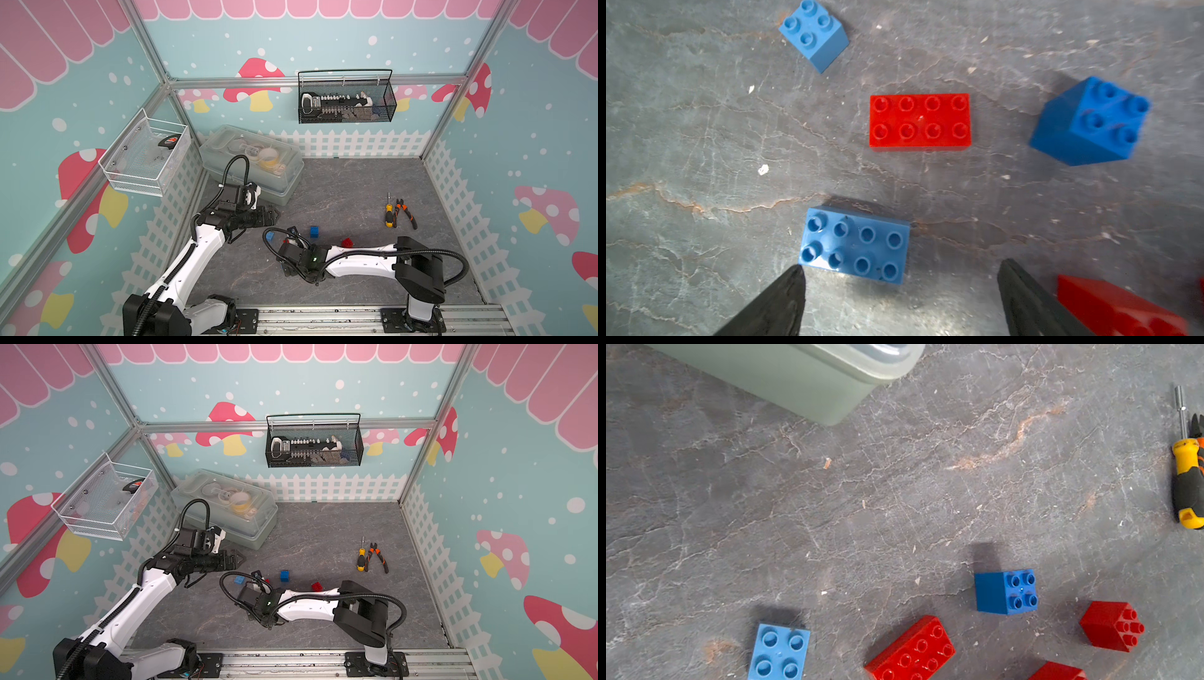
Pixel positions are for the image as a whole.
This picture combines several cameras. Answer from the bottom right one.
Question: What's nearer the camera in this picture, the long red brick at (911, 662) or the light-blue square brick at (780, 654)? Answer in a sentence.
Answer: Between the light-blue square brick at (780, 654) and the long red brick at (911, 662), the nearer to the camera turns out to be the light-blue square brick.

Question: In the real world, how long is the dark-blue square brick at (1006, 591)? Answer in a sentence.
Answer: End to end, the dark-blue square brick at (1006, 591) spans about 4.9 cm.

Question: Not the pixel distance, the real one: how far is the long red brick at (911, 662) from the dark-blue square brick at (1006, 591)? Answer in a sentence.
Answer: The straight-line distance between the long red brick at (911, 662) and the dark-blue square brick at (1006, 591) is 9.2 cm.

